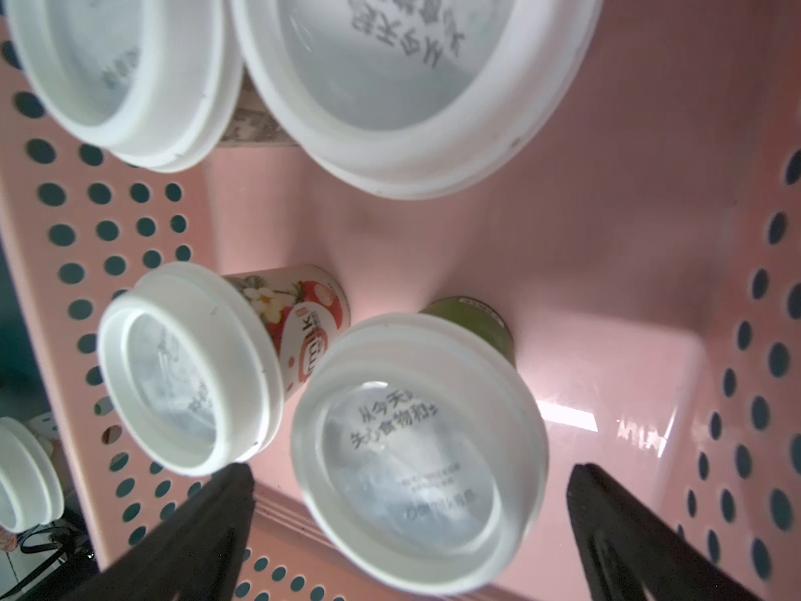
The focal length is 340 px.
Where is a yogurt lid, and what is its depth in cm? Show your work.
Pixel: (418, 439)
Endpoints: (307, 389), (534, 518)
Apparent span = sqrt((534 - 307)^2 + (518 - 389)^2) = 261 px
Real span ≈ 6.3 cm
Depth = focal length * real span / apparent span = 340 * 6.3 / 261 = 8.2 cm
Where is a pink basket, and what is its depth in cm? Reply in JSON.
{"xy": [666, 245], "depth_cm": 11.7}
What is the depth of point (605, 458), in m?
0.142
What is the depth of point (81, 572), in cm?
32.1
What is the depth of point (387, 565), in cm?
9.3
